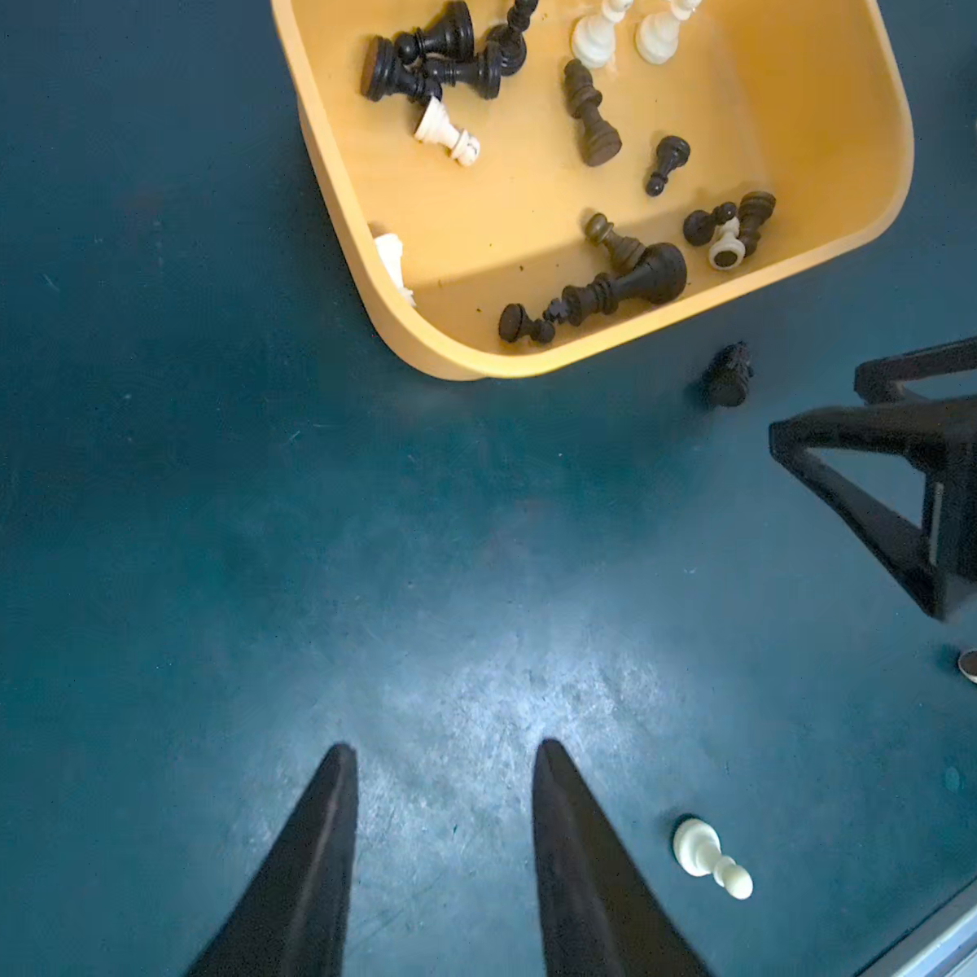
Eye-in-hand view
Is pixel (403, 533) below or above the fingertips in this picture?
above
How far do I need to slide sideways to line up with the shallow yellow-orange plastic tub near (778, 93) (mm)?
right 159 millimeters
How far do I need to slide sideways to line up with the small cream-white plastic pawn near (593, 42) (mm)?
right 69 millimeters
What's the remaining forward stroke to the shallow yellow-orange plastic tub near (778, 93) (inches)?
9.7 inches
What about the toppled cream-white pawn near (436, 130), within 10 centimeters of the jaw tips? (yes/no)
no
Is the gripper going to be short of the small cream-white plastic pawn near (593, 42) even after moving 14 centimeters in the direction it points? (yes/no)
yes
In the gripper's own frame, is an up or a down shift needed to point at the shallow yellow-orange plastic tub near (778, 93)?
up
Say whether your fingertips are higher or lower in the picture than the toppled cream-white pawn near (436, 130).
lower
